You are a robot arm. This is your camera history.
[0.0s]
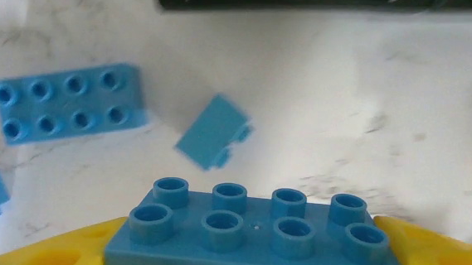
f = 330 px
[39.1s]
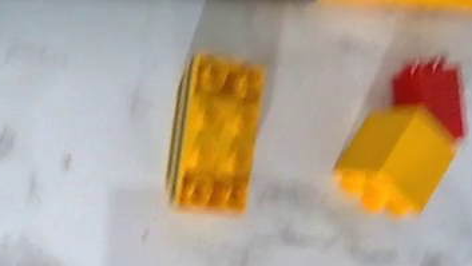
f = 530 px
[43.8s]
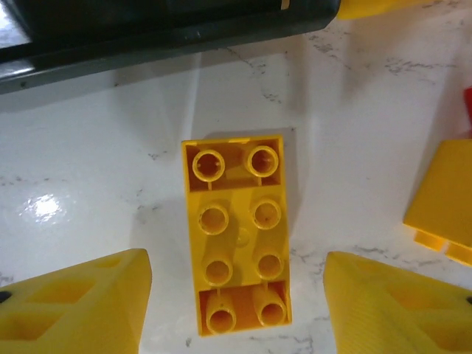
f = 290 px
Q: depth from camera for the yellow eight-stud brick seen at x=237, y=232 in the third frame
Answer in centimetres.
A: ~9.0 centimeters.
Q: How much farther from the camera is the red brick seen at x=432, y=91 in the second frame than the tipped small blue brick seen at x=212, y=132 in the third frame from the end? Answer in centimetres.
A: 10.9 centimeters.
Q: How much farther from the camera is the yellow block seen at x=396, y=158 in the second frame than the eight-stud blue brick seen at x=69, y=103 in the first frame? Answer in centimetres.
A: 8.0 centimeters.
